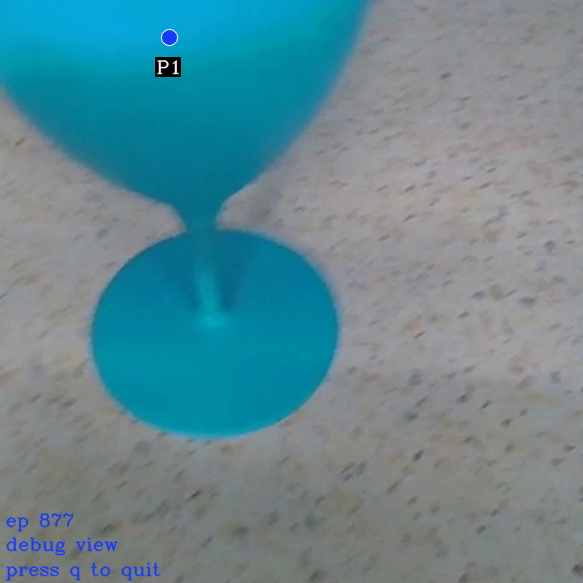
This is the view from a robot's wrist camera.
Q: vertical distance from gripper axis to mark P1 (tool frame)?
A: 5.6 centimetres up
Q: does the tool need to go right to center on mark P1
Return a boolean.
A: False
